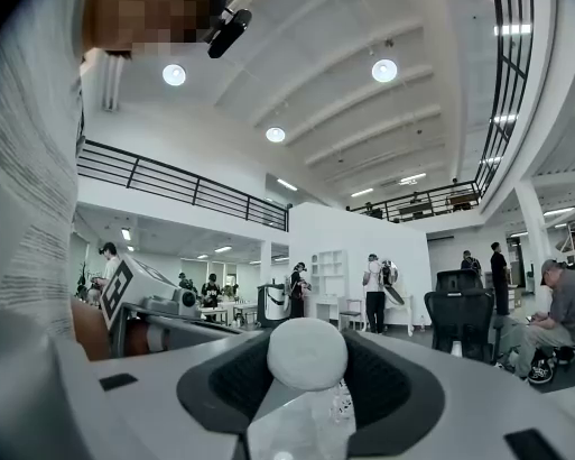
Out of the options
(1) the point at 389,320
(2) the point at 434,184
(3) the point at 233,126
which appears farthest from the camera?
(2) the point at 434,184

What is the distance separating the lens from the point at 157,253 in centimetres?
585.0

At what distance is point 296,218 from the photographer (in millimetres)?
5658

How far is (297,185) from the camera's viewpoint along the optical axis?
6731mm

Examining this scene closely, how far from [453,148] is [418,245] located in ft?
15.097

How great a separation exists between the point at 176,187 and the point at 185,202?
453 mm

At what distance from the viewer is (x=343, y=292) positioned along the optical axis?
12.441 feet

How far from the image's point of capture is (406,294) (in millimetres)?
2803

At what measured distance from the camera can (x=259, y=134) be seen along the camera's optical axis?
5.756 metres

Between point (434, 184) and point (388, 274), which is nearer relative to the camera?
point (388, 274)

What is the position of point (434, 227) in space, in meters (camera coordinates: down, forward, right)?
(-0.179, 3.758, 4.119)

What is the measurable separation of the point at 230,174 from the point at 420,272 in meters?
5.441

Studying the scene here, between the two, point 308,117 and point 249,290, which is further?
point 249,290

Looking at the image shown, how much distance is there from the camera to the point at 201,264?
6.883 meters

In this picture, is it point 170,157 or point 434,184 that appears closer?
point 170,157

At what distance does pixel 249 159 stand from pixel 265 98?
1.971 meters

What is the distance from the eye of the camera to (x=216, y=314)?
150.15 inches

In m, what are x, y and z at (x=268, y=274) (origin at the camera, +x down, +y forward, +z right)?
(1.294, 4.870, -0.576)

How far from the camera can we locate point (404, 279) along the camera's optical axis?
2965 mm

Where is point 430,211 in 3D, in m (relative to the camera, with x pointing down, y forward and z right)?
(-0.703, 4.261, 4.495)

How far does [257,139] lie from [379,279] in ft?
19.015

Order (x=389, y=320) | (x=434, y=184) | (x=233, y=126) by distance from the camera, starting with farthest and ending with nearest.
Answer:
(x=434, y=184) → (x=233, y=126) → (x=389, y=320)

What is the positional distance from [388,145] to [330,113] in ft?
9.033
